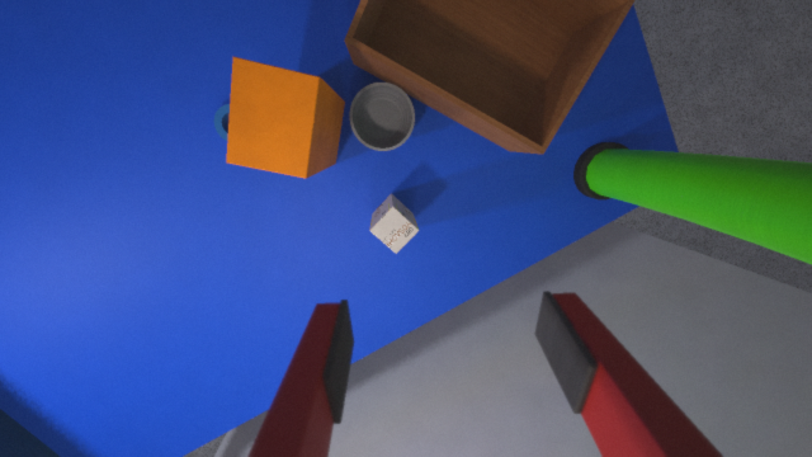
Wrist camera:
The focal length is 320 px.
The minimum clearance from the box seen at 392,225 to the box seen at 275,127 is 3.6 inches.
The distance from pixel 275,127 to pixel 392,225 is 7.2 inches.
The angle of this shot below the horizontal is 74°.
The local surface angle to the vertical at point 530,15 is 90°.
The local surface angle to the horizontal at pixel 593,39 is 90°.
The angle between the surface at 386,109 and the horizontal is 1°.
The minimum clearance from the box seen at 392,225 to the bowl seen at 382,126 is 2.6 inches.
